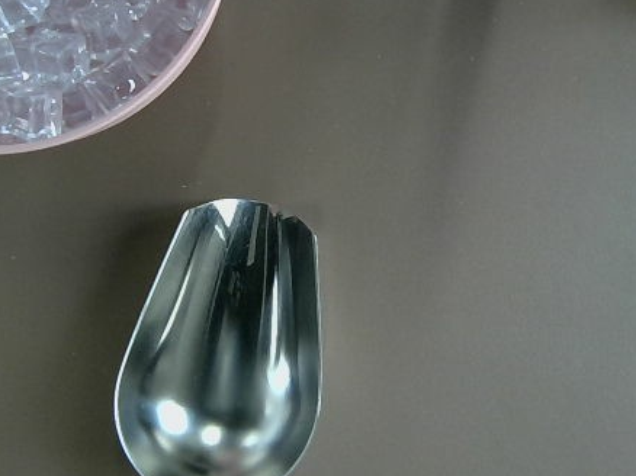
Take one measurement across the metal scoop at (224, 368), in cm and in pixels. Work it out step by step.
Actual size: about 9.6 cm
Edges: (121, 368), (320, 368)
Size in pixels = 320 - 121 = 199 px
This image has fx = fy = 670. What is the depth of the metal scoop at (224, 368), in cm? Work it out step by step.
Distance from the camera = focal length * actual size / size in pixels = 670 * 9.6 / 199 = 32.3 cm
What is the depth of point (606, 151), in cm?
36.7
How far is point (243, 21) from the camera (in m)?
0.371
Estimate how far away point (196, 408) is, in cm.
33.4
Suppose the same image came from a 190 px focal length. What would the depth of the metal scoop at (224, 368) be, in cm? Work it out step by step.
Distance from the camera = focal length * actual size / size in pixels = 190 * 9.6 / 199 = 9.2 cm
